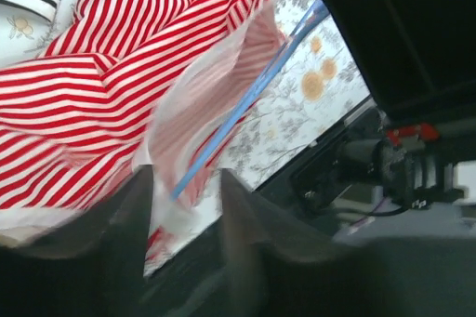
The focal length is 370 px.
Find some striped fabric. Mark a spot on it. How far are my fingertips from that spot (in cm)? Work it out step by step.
Where the fingertips would meet: at (185, 174), depth: about 14.9 cm
Striped fabric: at (54, 127), depth: about 27.1 cm
Ahead = object depth - fingertip depth = 27.1 - 14.9 = 12.2 cm
Right of the fingertips: about -9.9 cm
Down from the fingertips: about -2.0 cm
Distance = sqrt(ahead^2 + right^2 + down^2) = sqrt(12.2^2 + (-9.9)^2 + (-2.0)^2) = 15.8 cm
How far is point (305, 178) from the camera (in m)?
0.47
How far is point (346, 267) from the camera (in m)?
0.03
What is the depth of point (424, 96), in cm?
14.0
